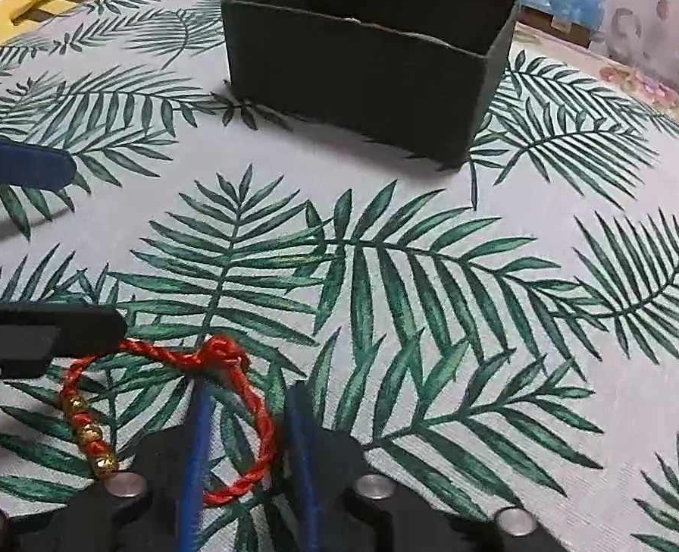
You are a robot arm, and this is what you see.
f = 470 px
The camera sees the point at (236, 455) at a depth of 0.120 meters.
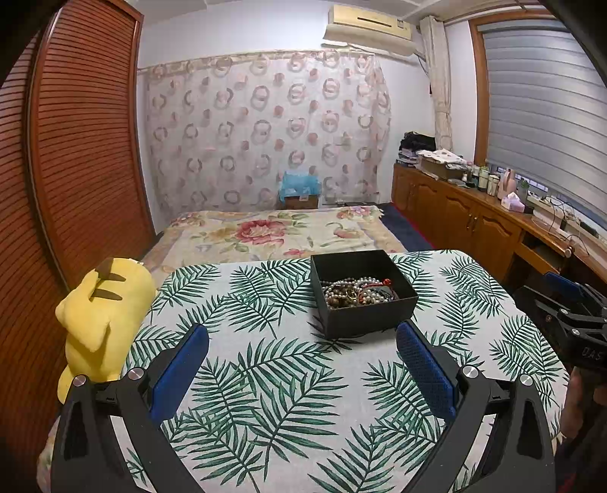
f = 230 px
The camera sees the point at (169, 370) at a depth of 0.069 meters.
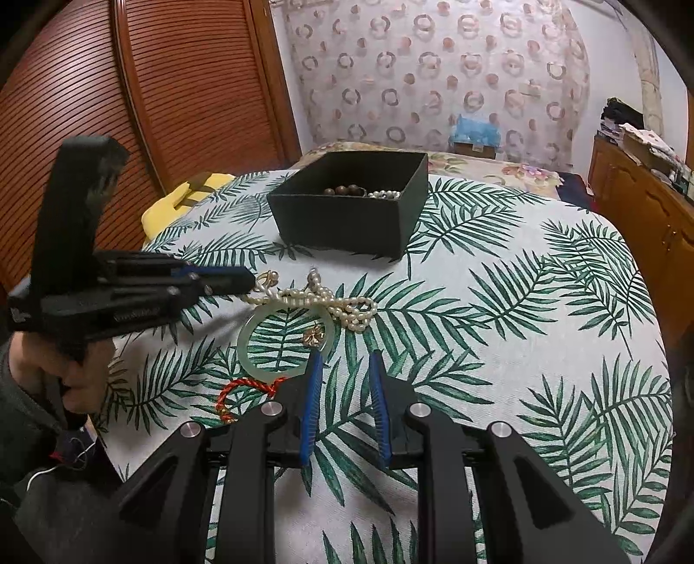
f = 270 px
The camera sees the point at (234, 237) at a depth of 0.307 meters.
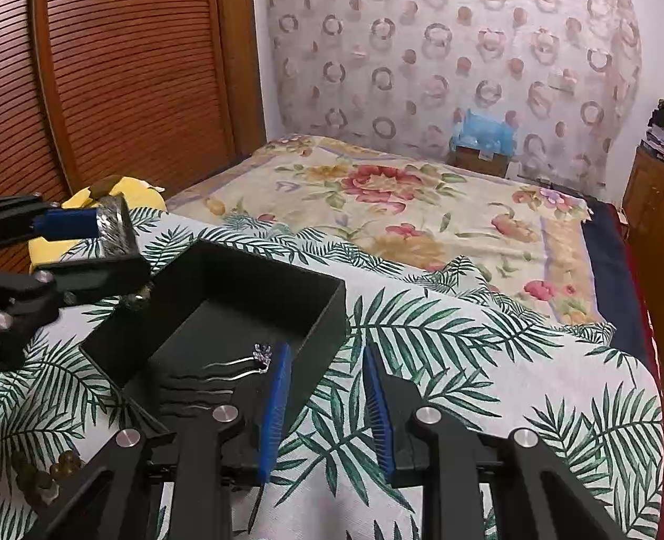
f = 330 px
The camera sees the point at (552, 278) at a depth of 0.679 meters.
